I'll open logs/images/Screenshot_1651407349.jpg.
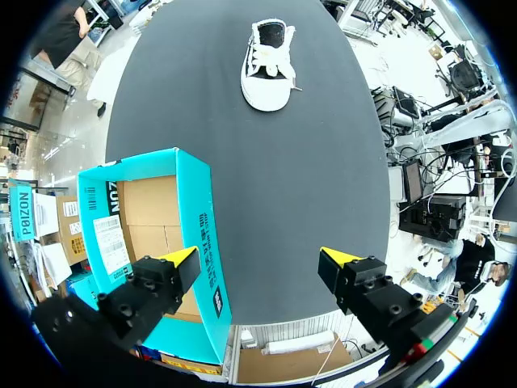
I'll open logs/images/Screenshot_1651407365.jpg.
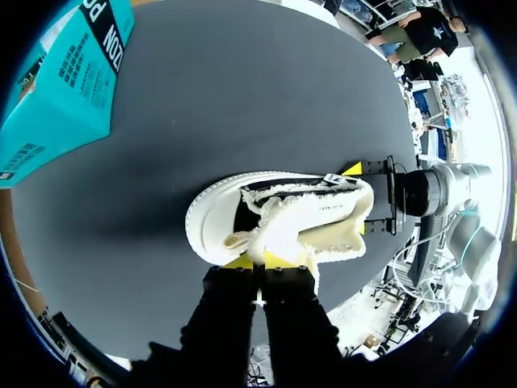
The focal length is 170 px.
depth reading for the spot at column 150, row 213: 0.169 m
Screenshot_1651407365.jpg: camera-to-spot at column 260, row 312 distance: 0.224 m
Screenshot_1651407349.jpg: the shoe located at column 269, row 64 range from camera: 0.243 m
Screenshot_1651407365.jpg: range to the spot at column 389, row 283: 1.232 m
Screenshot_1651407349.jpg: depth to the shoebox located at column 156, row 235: 0.312 m
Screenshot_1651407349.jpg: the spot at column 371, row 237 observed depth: 0.326 m
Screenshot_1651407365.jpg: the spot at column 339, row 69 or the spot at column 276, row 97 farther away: The spot at column 339, row 69
